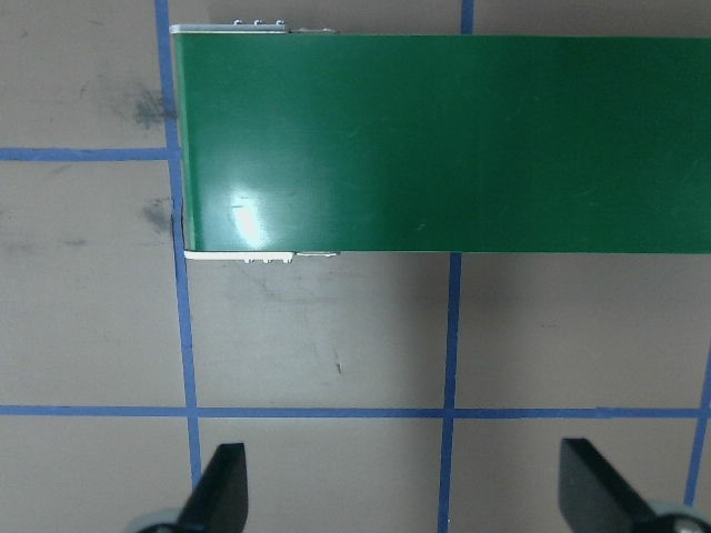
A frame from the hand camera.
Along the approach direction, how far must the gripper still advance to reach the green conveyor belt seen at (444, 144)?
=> Roughly 217 millimeters.
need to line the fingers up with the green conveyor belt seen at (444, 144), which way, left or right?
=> It's right for the green conveyor belt seen at (444, 144).
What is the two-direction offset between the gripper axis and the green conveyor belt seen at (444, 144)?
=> The sideways and vertical offset from the gripper's axis to the green conveyor belt seen at (444, 144) is 49 millimeters right and 123 millimeters up.
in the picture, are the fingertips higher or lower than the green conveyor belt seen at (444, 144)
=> The fingertips are lower in the picture.
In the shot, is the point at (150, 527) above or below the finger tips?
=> In the shot, the point at (150, 527) is below the finger tips.
